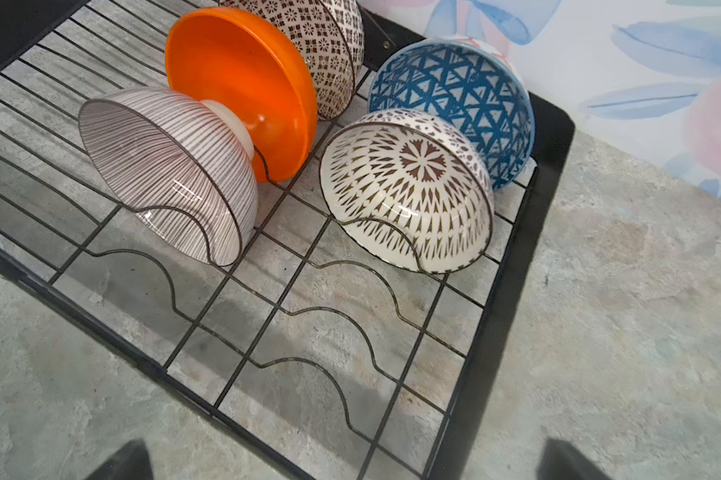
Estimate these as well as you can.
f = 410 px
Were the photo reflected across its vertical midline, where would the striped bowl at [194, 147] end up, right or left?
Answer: Right
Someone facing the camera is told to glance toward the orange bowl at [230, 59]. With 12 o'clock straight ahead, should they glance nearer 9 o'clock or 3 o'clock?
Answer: 3 o'clock
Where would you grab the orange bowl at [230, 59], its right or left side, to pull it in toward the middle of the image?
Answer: Right
